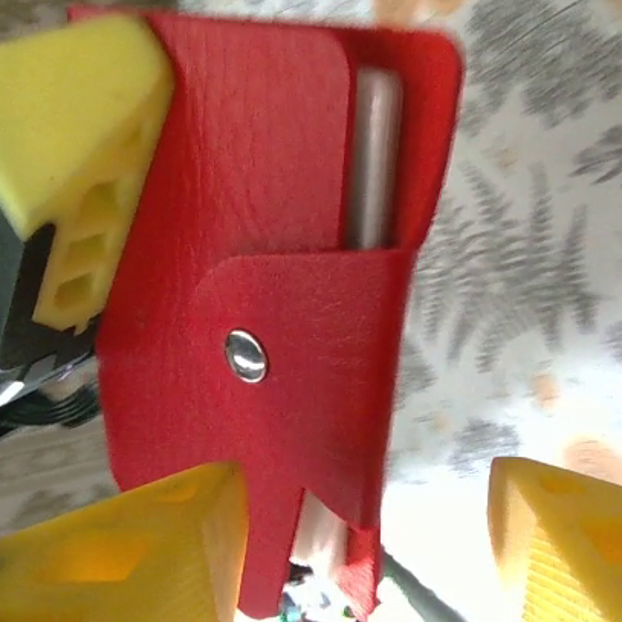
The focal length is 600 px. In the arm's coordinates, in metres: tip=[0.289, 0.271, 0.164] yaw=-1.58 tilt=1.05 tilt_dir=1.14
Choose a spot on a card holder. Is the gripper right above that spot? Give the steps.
Card holder: at (236, 252)
Going straight down, the gripper lands at: (380, 484)
Offset right in the image ~ -0.025 m
Offset up in the image ~ 0.037 m
Image right, in the arm's axes = (cos(yaw), sin(yaw)) = (cos(-1.58), sin(-1.58)) = (-0.009, -1.000)
Image up, in the arm's axes = (-sin(yaw), cos(yaw)) = (1.000, -0.009)
Move = offset right * image right + offset up * image up = -0.025 * (-0.009, -1.000) + 0.037 * (1.000, -0.009) = (0.037, 0.025) m
Target = tip + move = (0.289, 0.271) + (0.037, 0.025) = (0.326, 0.296) m
Distance to move = sqrt(0.037**2 + 0.025**2) = 0.045 m
Lined up (within 0.02 m)? 0.045 >= 0.02, so no
